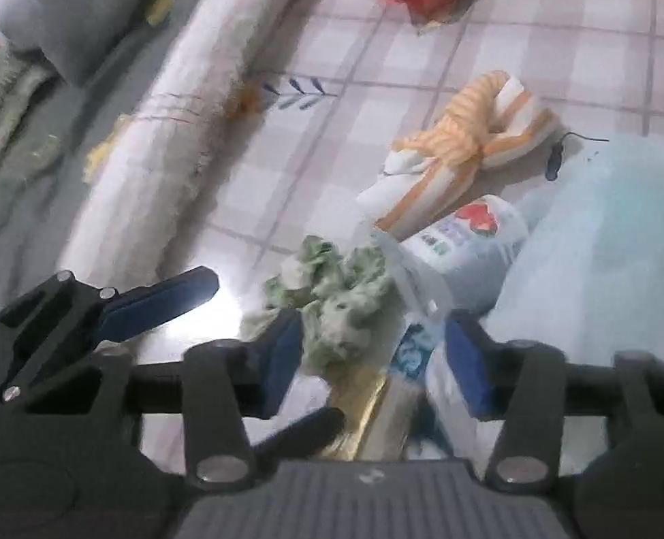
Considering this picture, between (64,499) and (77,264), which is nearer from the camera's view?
(64,499)

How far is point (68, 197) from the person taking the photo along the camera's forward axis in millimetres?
428

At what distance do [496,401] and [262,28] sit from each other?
0.41 meters

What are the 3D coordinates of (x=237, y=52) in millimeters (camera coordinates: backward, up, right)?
(-400, 180, -83)

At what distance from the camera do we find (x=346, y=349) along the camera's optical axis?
0.901 ft

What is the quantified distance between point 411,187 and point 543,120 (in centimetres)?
9.1

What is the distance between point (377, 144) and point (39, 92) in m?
0.55

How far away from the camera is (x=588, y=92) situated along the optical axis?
294 mm

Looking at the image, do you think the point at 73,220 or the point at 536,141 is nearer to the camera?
the point at 536,141

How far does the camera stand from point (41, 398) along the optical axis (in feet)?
0.25

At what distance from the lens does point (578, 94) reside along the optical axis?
11.68 inches

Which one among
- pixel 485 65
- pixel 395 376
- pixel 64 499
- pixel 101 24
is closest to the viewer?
pixel 64 499

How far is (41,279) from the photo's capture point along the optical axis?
0.40 meters

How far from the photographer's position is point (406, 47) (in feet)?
1.23

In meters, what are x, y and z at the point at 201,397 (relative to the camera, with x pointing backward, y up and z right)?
(-0.079, -0.021, -0.021)

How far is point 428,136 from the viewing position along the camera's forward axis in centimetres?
29.6

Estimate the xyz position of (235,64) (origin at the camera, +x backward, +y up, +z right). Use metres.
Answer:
(-0.399, 0.169, -0.083)

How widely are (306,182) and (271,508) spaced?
1.054ft

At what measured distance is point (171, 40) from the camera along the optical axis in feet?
1.54

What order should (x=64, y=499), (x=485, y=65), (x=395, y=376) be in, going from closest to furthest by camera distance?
1. (x=64, y=499)
2. (x=395, y=376)
3. (x=485, y=65)

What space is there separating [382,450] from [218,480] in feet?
0.64

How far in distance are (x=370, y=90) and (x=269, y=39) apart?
0.13 m

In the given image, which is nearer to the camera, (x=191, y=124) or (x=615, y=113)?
(x=615, y=113)
